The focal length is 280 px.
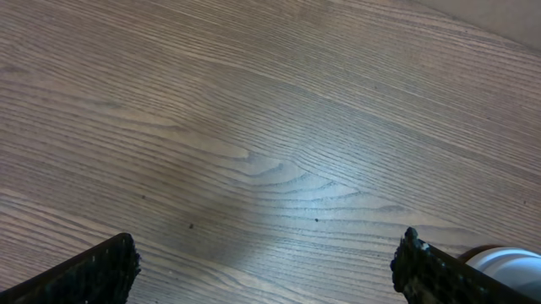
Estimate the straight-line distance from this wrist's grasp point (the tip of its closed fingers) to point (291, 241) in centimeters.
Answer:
21.1

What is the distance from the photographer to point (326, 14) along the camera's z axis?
33.9cm

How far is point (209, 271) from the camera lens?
0.930ft

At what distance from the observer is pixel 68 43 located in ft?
0.98

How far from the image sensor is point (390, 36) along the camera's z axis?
34.4cm

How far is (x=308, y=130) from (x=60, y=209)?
274 mm

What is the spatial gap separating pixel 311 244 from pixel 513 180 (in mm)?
266

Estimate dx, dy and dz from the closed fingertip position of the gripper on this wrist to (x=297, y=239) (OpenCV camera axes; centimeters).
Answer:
(2.9, 6.0, 20.2)

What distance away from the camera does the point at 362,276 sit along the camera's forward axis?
300mm

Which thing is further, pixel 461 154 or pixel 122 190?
pixel 461 154

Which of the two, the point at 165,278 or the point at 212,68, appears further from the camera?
the point at 212,68

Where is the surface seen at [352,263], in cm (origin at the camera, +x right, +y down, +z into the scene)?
(8.9, 12.1, 30.0)

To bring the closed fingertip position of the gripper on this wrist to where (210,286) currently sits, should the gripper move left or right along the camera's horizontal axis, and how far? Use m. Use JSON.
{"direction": "left", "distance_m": 0.063}

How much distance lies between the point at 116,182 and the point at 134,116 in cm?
7.3

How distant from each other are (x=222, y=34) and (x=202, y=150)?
0.14m

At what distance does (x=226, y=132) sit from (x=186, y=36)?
12.2cm

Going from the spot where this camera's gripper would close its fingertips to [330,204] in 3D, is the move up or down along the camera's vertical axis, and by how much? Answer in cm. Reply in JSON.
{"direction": "down", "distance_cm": 2.4}

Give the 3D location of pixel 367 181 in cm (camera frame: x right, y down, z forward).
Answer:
(10.9, 3.3, 31.5)

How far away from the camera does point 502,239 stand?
323mm

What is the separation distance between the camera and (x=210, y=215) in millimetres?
291

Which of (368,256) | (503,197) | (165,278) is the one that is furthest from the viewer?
(503,197)

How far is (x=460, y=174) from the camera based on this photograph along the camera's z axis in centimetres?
32.8

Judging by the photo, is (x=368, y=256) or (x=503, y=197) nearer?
(x=368, y=256)

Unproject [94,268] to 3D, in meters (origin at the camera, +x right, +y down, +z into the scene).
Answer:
(-0.049, 0.031, 0.074)

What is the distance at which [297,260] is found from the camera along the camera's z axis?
29.4 centimetres

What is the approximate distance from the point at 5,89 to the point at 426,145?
472 millimetres

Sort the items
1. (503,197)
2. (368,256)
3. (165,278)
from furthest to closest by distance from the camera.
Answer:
(503,197) → (368,256) → (165,278)
